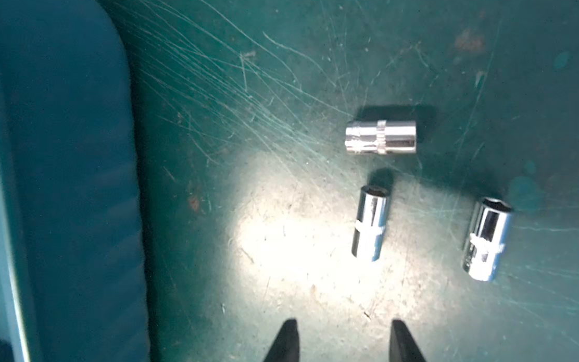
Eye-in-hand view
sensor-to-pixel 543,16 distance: 10.3 centimetres
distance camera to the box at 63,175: 13.2 centimetres
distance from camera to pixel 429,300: 14.2 centimetres
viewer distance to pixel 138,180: 18.1 centimetres
